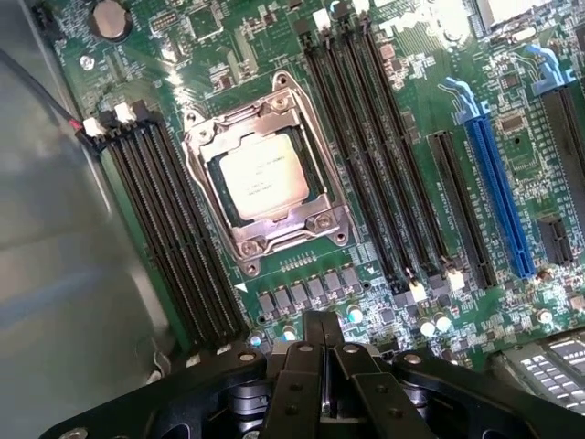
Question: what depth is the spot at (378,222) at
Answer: 20.2 cm

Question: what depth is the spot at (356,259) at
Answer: 20.8 cm

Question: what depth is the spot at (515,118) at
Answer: 18.9 cm

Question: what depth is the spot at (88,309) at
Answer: 17.2 cm

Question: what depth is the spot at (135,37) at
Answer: 20.3 cm

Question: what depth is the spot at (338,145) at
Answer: 19.4 cm

